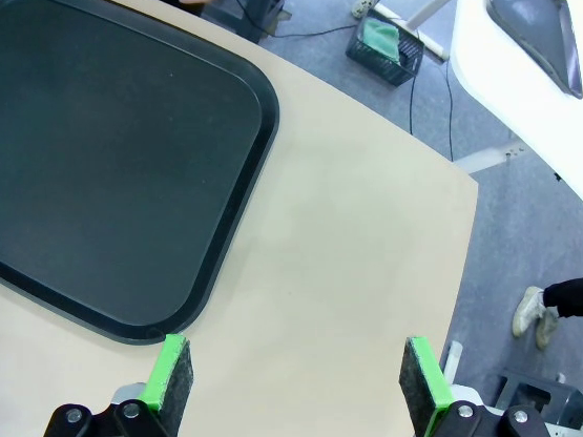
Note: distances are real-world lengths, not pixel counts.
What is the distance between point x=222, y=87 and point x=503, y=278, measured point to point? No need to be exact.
about 1695 mm
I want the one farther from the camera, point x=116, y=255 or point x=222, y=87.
point x=222, y=87
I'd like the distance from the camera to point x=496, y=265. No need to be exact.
about 1580 mm
